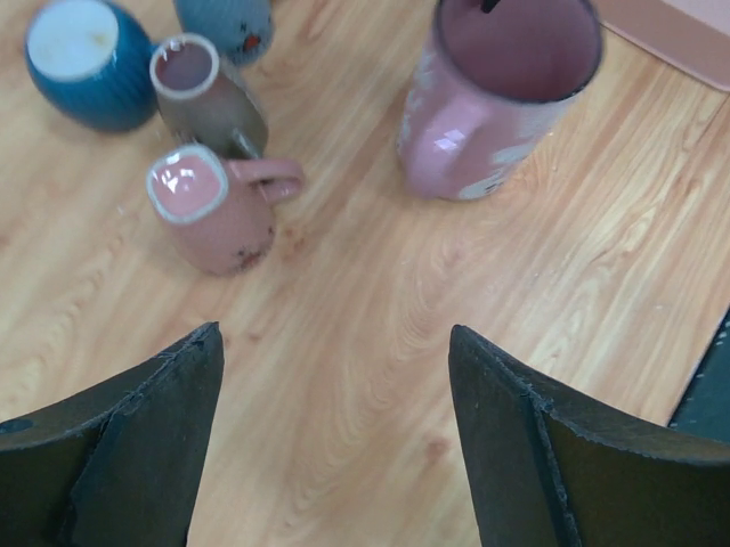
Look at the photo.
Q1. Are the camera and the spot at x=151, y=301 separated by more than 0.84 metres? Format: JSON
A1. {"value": false}

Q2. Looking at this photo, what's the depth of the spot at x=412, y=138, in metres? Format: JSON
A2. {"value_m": 0.303}

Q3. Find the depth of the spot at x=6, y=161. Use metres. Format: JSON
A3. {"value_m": 0.363}

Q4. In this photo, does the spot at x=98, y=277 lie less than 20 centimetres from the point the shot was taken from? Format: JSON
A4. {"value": false}

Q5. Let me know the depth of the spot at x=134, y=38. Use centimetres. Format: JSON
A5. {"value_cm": 32.3}

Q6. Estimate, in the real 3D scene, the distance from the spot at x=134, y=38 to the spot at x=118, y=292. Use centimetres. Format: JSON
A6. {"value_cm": 17.4}

